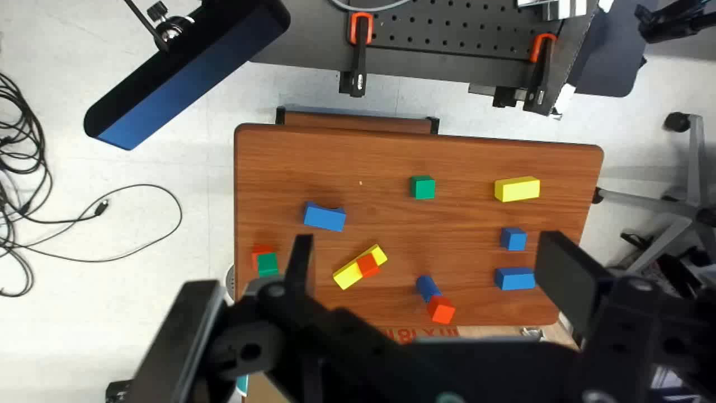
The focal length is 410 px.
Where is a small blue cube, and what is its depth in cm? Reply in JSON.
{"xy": [513, 238], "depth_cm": 69.3}
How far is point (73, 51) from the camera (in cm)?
119.9
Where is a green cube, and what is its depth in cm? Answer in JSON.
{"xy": [421, 182], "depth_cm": 63.7}
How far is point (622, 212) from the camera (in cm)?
160.2
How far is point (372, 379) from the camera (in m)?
0.076
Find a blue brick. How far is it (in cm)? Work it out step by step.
Location: (326, 219)
Edge pixels: (304, 212), (344, 221)
Size in the image = √((344 - 304)² + (221 - 212)²) = 41 px
Actual size ≈ 6.4 cm
Distance from the camera = focal length × actual size / size in the image = 410 × 6.4 / 41 = 64.0 cm
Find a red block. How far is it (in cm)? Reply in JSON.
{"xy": [366, 262], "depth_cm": 67.3}
